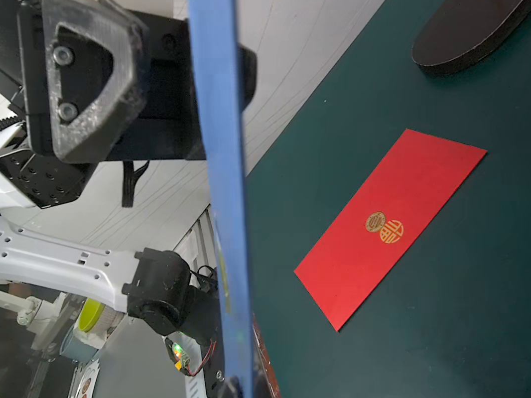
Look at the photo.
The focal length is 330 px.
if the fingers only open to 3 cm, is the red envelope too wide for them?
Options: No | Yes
Yes
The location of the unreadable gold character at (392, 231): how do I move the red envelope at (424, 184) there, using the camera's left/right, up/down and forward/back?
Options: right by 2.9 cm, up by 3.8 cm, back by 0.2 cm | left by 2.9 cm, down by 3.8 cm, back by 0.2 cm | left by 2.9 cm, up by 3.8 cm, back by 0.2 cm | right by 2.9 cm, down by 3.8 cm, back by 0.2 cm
left by 2.9 cm, down by 3.8 cm, back by 0.2 cm
